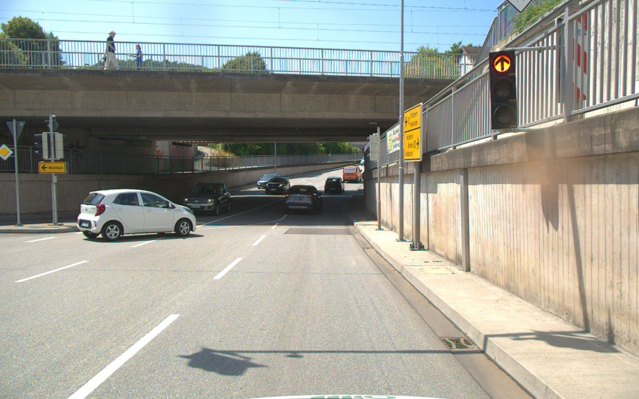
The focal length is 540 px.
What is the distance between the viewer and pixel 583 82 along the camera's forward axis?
637cm

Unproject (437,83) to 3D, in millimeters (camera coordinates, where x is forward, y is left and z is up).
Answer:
(26236, -5482, 5239)

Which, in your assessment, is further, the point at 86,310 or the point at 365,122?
the point at 365,122

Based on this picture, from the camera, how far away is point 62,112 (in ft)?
84.2

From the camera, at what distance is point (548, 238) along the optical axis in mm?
6454

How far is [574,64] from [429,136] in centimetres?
681

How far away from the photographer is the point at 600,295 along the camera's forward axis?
5.30 m

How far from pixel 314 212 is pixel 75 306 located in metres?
22.6

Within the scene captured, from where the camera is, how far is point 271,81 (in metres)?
25.0

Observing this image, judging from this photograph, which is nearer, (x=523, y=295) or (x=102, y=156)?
(x=523, y=295)

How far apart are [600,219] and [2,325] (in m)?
6.59

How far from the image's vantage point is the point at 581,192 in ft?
18.3

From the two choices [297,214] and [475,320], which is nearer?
[475,320]

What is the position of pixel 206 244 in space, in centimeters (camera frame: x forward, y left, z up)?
(1554, 343, -134)

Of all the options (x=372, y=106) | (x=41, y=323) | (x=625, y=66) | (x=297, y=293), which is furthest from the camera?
(x=372, y=106)

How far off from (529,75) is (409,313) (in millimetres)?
3385

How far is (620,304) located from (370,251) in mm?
9751

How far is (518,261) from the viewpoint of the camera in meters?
7.48

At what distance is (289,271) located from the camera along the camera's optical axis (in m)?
10.7

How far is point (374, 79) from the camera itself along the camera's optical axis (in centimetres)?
2567

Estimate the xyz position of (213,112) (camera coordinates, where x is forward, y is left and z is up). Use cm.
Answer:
(2699, 558, 402)

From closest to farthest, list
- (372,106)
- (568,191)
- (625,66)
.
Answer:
(625,66), (568,191), (372,106)

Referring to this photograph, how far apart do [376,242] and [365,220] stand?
8614 mm
